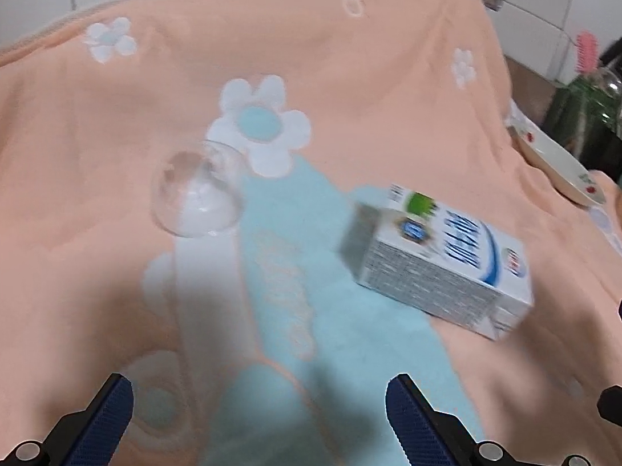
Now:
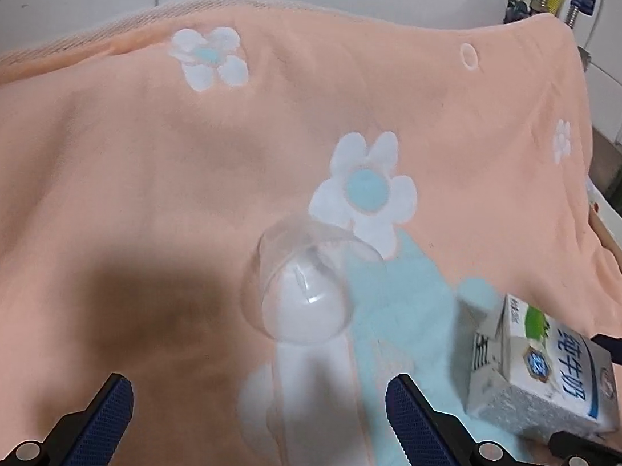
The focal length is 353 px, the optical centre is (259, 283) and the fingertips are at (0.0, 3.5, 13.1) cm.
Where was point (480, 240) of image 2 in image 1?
[379, 158]
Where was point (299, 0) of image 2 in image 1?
out of view
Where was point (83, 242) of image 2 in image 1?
[31, 176]
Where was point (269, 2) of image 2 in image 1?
out of view
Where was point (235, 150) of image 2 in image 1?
[134, 101]
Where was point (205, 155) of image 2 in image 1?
[111, 107]
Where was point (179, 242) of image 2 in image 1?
[99, 169]
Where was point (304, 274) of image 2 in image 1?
[197, 184]
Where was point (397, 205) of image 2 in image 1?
[291, 134]
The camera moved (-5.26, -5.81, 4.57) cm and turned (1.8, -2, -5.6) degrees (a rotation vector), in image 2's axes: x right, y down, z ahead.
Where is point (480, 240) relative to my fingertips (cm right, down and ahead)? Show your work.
In image 1: (379, 158)
Lens distortion: too large to triangulate
Depth ≈ 24.7 cm
Right of the camera ≈ 18.1 cm
Down from the camera ≈ -3.5 cm
From the fingertips = (right, down, depth) - fingertips = (18.1, -3.5, 24.7) - (0.0, 3.5, 13.1) = (18.1, -7.0, 11.6) cm
Between the fingers? no
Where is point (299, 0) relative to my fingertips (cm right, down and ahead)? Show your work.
In image 1: out of view, so can't triangulate
Depth ≈ 15.0 cm
Right of the camera ≈ 2.2 cm
Down from the camera ≈ -15.9 cm
From the fingertips = (right, down, depth) - fingertips = (2.2, -15.9, 15.0) - (0.0, 3.5, 13.1) = (2.2, -19.4, 1.9) cm
Between the fingers? no
